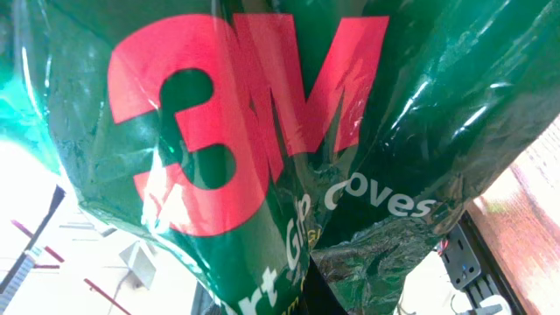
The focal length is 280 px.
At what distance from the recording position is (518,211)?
0.332 m

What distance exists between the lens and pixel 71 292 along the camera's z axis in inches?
102.53

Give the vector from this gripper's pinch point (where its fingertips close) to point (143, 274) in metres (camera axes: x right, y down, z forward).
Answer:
(-1.561, 1.332, 3.180)

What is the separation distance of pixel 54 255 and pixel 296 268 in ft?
10.542

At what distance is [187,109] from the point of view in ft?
0.166

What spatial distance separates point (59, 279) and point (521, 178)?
3.293 meters

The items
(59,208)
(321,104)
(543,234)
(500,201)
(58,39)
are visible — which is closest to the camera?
(58,39)

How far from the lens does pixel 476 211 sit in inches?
15.73

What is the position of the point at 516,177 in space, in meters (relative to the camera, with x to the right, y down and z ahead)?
(0.285, 0.024, 0.335)

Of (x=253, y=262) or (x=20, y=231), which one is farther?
(x=20, y=231)

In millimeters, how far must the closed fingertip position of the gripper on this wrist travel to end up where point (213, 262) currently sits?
41

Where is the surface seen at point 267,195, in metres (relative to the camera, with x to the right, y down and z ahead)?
(-0.002, 0.009, 0.064)

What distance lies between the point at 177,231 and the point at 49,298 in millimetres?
3261

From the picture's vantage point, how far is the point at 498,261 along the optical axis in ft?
1.173

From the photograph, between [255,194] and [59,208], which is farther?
[59,208]

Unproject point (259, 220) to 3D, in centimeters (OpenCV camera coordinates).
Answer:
(-0.4, 1.4, 6.1)

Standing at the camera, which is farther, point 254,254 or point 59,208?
point 59,208

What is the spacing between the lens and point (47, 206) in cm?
226.9

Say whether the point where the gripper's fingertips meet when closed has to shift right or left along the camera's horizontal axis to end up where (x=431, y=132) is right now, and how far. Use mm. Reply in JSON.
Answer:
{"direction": "right", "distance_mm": 43}

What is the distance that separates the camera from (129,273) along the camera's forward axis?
10.694 feet

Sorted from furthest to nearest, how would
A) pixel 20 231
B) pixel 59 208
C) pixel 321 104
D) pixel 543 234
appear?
pixel 59 208 → pixel 20 231 → pixel 543 234 → pixel 321 104

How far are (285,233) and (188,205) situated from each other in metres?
0.025

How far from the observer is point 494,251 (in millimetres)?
363

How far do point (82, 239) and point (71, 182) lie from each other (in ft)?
10.997

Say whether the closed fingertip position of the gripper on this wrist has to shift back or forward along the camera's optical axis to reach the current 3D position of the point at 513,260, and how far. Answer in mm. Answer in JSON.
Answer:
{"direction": "forward", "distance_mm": 241}

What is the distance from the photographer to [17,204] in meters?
2.066

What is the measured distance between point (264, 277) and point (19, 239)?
109.12 inches
